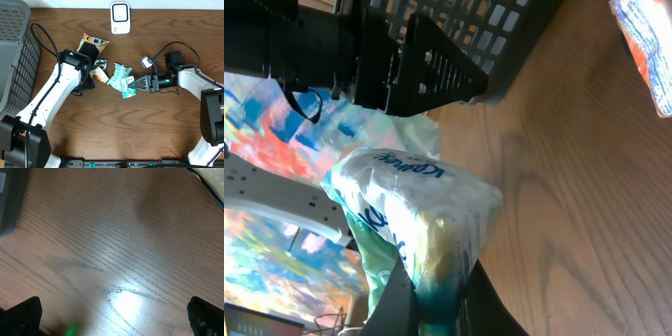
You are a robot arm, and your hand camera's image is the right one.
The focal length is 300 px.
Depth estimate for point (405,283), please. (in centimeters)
It's roughly 7 cm from the lens.
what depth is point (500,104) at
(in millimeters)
Estimated at 510 mm.
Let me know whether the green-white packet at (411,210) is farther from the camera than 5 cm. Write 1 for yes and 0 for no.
1
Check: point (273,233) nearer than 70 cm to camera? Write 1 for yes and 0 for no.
0
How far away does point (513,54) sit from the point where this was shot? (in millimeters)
Point (513,54) sits about 456 mm away.
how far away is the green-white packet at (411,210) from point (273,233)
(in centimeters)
~151 cm
